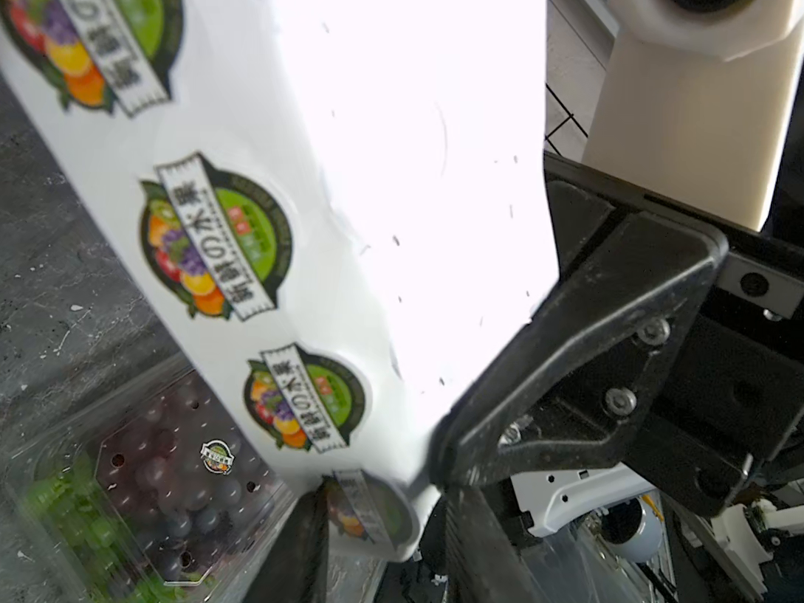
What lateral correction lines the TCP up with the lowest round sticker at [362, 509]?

left by 0.005 m

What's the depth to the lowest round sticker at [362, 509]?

0.092 m

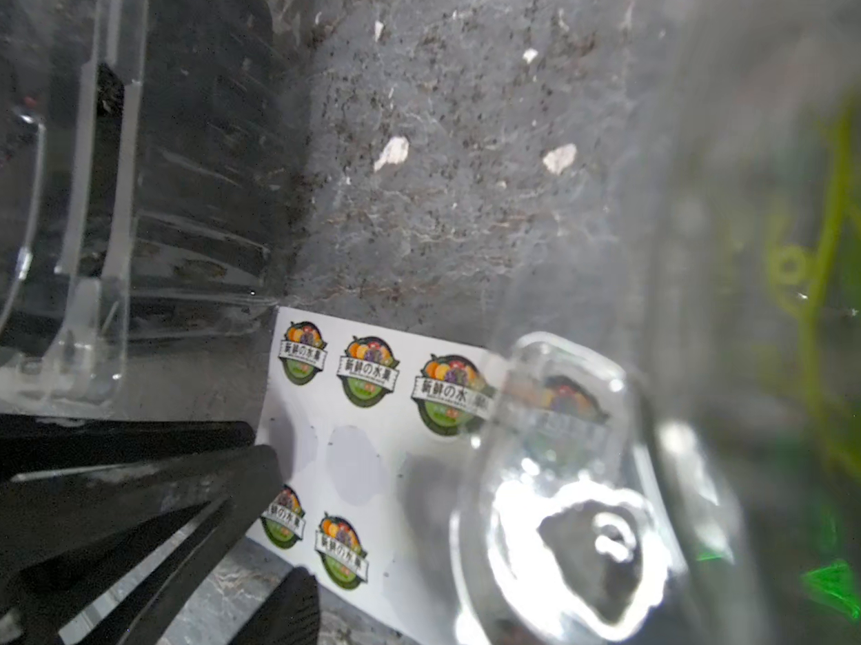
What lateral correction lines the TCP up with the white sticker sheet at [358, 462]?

left by 0.032 m

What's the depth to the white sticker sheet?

0.133 m

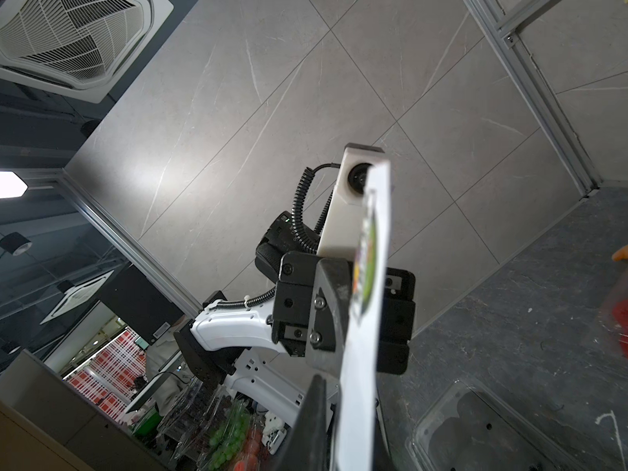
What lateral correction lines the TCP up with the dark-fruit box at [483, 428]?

right by 0.196 m

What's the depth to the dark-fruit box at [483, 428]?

0.354 m

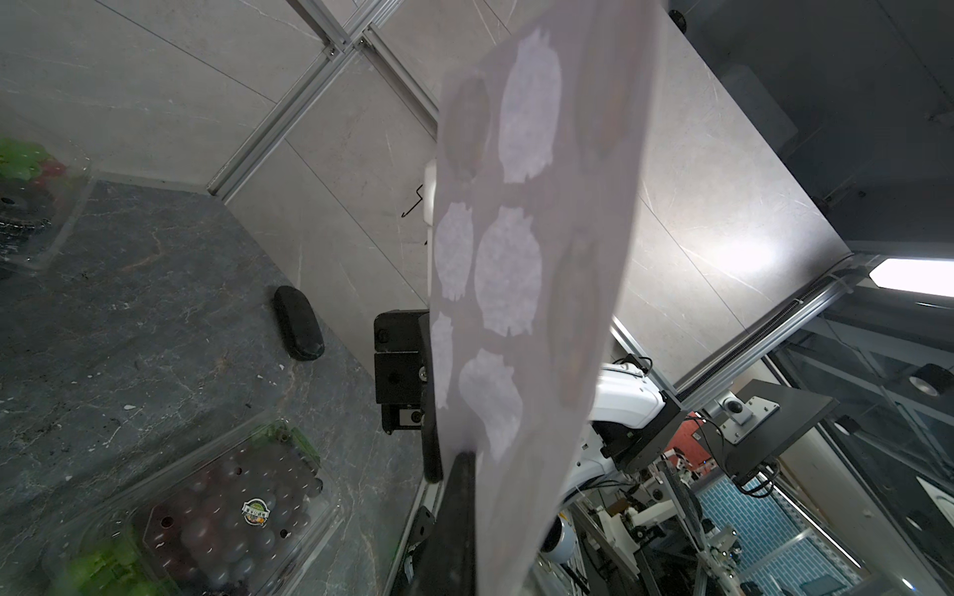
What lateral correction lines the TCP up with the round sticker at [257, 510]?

left by 0.204 m

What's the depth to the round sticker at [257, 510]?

0.310 m

